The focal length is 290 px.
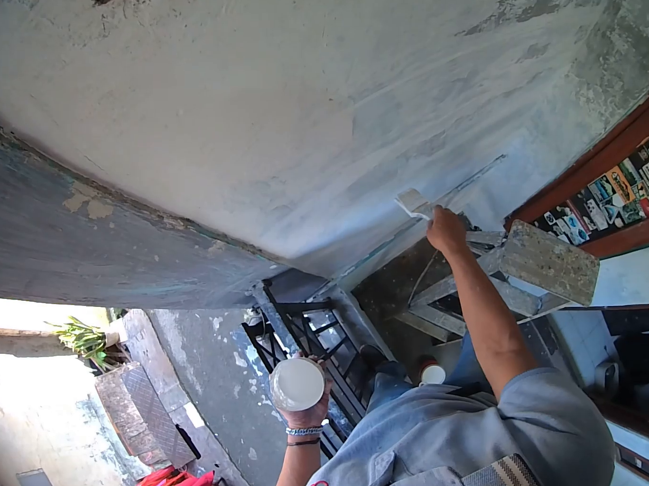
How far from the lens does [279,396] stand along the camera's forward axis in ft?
1.40

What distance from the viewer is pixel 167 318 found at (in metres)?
2.23

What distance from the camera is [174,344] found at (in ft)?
7.05

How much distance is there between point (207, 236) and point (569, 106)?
110.6 centimetres

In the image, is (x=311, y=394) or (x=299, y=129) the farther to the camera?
(x=311, y=394)

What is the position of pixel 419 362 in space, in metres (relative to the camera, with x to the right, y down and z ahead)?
(0.658, 0.857, 1.874)

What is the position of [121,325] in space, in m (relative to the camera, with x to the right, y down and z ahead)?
(-1.874, 0.751, 2.107)

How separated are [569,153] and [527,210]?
53.6cm

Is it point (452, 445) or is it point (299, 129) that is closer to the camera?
point (452, 445)

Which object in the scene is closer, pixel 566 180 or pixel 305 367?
pixel 305 367

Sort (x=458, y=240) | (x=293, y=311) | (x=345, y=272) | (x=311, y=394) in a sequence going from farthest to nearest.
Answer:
1. (x=345, y=272)
2. (x=293, y=311)
3. (x=458, y=240)
4. (x=311, y=394)

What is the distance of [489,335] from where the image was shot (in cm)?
38.6

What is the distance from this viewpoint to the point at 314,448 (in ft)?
1.40

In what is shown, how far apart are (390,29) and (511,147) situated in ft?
3.79

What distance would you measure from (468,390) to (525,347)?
218mm

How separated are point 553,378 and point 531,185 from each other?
124.5cm

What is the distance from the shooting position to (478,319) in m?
0.41

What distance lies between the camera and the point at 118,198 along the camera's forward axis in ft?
0.75

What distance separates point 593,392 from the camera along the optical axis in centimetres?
134.1

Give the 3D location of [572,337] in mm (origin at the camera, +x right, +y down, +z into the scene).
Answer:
(1897, 766, 1561)

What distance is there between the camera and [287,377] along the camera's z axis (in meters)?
0.45

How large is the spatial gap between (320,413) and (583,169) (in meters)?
1.17

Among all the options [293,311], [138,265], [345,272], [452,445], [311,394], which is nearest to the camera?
[452,445]
